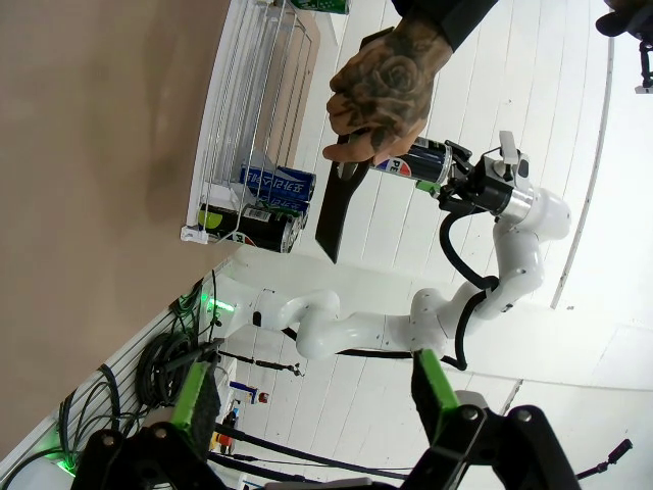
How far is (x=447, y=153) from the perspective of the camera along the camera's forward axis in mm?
622

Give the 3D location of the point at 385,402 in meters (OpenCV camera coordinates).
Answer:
(0.419, 1.072, 2.416)

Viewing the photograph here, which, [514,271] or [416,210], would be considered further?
[416,210]

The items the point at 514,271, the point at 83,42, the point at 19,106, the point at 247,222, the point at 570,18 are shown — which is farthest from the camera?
the point at 570,18

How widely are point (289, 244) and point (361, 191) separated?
161.2 centimetres

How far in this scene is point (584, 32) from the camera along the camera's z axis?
66.12 inches

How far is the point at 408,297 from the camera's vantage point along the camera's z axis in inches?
86.09

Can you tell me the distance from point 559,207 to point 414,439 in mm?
2409

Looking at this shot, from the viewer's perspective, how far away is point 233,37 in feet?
1.45

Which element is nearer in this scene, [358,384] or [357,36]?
[357,36]

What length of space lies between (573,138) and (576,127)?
0.08 metres

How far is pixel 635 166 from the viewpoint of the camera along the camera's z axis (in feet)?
6.04

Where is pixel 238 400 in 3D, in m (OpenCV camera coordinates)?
(-0.326, 0.568, 1.285)

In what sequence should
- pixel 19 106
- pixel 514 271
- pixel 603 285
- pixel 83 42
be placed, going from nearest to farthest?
pixel 19 106, pixel 83 42, pixel 514 271, pixel 603 285

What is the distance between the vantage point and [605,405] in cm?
228.9

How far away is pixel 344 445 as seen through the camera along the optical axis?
2.55m

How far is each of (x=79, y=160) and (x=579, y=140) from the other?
99.46 inches

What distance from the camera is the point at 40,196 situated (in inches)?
8.38

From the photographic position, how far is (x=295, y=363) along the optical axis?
7.866ft

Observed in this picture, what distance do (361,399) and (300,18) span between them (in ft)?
7.65

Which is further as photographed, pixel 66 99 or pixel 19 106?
pixel 66 99

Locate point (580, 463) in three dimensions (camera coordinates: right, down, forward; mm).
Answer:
(2422, 2041, 2478)

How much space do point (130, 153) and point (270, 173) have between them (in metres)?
0.34
